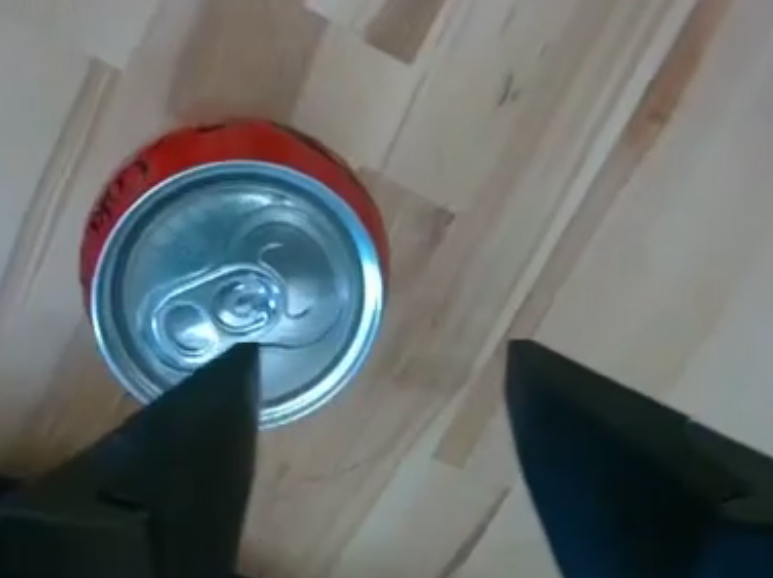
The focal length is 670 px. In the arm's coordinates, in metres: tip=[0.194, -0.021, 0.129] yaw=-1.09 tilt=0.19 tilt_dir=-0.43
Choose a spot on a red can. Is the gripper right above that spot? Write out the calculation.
Red can: pixel (238, 273)
Going straight down, the gripper lands at: (366, 335)
Offset right in the picture ≈ -0.023 m
Offset up in the picture ≈ 0.013 m
Picture right, in the arm's axes = (cos(yaw), sin(yaw)) = (cos(-1.09), sin(-1.09)) = (0.462, -0.887)
Picture up, in the arm's axes = (-sin(yaw), cos(yaw)) = (0.887, 0.462)
Move = offset right × picture right + offset up × picture up = -0.023 × (0.462, -0.887) + 0.013 × (0.887, 0.462) = (0.001, 0.026) m
Target = tip + move = (0.194, -0.021) + (0.001, 0.026) = (0.195, 0.005) m
Length of the move = √(0.001² + 0.026²) = 0.026 m
Lined up (within 0.02 m)? 0.026 ≥ 0.02, so no
